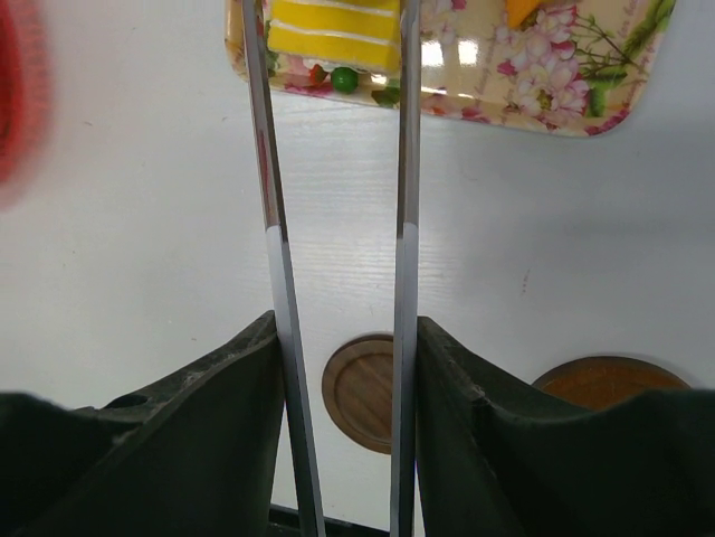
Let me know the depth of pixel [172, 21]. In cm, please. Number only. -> 26.3
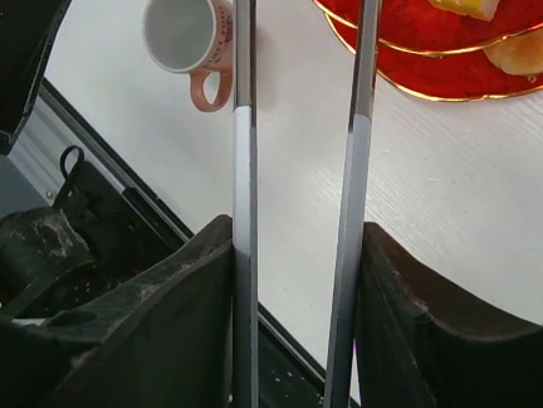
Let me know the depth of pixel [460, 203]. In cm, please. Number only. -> 38.2
